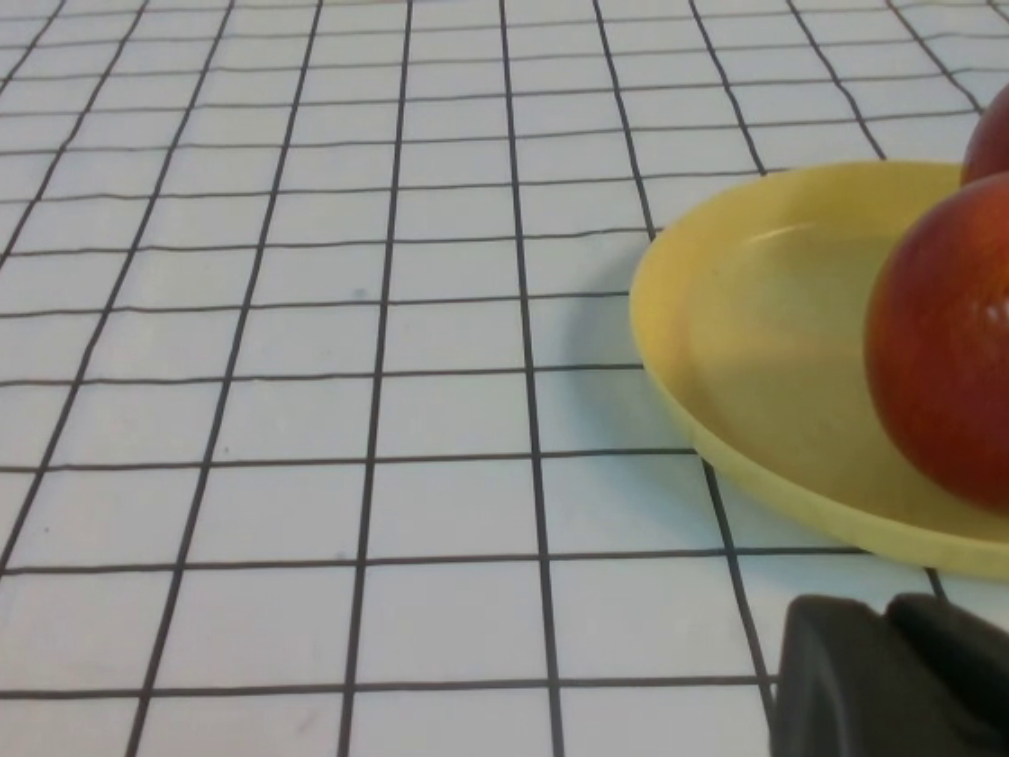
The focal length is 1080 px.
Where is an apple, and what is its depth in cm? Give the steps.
Position in the image: (950, 301)
Edge pixels: (947, 199), (947, 489)
Size in the image = 489 - 199 = 290 px
Actual size ≈ 6.9 cm
Depth = focal length · actual size / size in the image = 1080 · 6.9 / 290 = 25.7 cm
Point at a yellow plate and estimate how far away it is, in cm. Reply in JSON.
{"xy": [750, 292], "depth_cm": 35.5}
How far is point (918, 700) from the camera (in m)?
0.09
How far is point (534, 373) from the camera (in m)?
0.34
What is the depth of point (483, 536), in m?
0.28
